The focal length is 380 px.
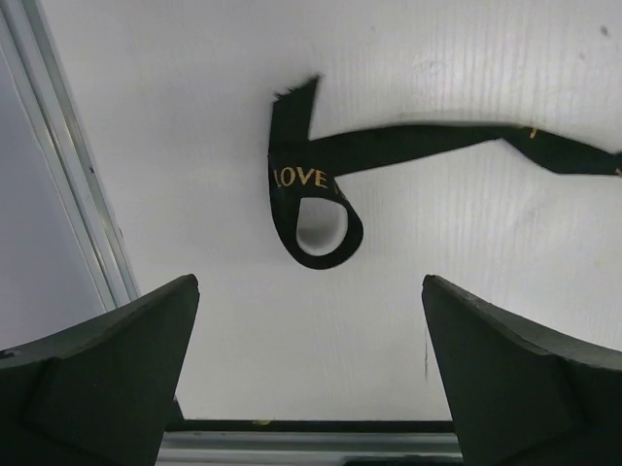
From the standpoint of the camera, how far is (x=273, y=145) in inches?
8.87

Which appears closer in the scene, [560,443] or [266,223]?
[560,443]

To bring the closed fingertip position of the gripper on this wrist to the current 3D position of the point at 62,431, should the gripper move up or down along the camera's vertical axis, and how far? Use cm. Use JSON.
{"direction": "down", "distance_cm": 1.9}

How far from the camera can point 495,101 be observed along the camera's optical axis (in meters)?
0.203

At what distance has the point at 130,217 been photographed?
25.9 cm

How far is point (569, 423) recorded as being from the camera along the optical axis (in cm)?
6.3

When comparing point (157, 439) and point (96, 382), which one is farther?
point (157, 439)

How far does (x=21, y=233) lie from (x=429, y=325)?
29.4cm

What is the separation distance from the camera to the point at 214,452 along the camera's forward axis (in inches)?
14.10

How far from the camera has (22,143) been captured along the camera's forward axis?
0.255m

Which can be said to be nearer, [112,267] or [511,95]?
[511,95]

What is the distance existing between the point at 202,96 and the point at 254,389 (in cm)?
22.9

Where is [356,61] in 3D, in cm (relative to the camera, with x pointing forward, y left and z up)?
(20.2, -2.3, 9.5)

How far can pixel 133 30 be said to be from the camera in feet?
0.682

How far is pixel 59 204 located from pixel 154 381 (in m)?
0.225

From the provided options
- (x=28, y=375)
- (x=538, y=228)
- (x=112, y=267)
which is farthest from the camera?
(x=112, y=267)

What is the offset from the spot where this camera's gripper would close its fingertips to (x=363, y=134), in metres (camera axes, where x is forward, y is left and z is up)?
(0.067, -0.031, 0.077)

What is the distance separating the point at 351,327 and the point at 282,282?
6.1cm

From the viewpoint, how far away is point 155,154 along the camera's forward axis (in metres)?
0.237

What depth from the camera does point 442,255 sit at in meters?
0.245

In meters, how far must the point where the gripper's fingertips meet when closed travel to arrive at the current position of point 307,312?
0.131

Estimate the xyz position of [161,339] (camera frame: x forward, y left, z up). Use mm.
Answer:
(114, 45, -30)

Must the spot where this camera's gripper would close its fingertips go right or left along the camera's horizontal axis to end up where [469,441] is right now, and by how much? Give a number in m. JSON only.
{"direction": "right", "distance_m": 0.045}

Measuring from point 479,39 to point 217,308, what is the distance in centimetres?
23.7

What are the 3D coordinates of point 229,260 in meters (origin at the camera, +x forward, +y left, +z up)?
(0.265, 0.058, -0.015)

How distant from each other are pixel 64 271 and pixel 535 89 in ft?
1.111

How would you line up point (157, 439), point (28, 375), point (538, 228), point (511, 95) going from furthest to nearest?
point (538, 228) > point (511, 95) > point (157, 439) > point (28, 375)
